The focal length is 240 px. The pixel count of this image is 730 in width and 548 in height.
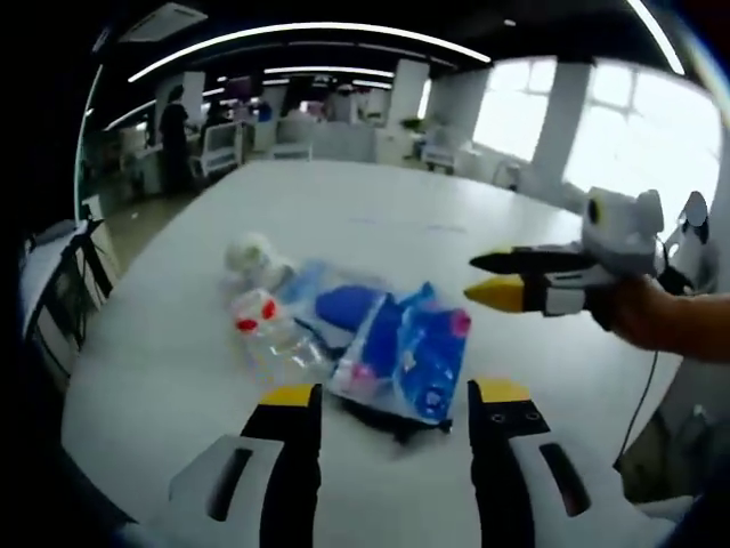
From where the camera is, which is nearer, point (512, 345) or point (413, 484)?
point (413, 484)

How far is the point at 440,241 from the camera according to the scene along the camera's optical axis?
49.6 cm

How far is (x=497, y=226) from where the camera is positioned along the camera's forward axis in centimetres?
64.7

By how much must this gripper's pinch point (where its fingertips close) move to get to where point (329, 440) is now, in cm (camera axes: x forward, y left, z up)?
(5.3, 5.0, -9.0)

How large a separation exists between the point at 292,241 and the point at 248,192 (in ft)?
1.081

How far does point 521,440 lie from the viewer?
0.059m

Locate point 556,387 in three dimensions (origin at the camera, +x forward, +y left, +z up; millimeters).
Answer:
(247, -226, -143)

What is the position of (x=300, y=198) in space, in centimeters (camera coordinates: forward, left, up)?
(56.9, 22.6, 21.4)

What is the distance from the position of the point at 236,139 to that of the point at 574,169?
3.766m

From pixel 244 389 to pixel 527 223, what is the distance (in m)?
0.910

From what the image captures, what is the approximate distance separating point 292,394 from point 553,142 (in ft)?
10.719

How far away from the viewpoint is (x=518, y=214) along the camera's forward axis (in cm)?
81.1

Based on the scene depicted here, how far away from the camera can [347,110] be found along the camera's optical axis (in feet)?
6.799

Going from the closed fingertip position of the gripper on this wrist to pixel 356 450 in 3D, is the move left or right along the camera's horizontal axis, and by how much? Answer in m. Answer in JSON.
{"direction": "left", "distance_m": 0.026}

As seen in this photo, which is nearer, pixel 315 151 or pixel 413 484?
pixel 413 484

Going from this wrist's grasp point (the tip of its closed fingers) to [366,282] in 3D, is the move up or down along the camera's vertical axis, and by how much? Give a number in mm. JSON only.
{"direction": "up", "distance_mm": 49}

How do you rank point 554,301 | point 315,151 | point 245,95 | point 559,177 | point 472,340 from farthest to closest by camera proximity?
1. point 245,95
2. point 559,177
3. point 315,151
4. point 472,340
5. point 554,301

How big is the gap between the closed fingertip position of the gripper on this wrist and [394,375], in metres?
0.041

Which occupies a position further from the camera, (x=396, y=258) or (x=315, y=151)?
(x=315, y=151)

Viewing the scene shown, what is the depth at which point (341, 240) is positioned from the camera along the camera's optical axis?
17.09 inches

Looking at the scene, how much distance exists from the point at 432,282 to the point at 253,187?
58.9 centimetres

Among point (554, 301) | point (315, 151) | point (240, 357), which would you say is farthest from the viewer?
point (315, 151)

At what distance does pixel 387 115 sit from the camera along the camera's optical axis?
14.776ft

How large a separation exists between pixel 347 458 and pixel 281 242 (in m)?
0.356

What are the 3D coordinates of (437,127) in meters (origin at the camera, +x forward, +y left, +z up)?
(2.502, -0.600, 1.888)

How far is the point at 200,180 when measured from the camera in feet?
6.325

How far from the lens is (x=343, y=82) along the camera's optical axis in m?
1.936
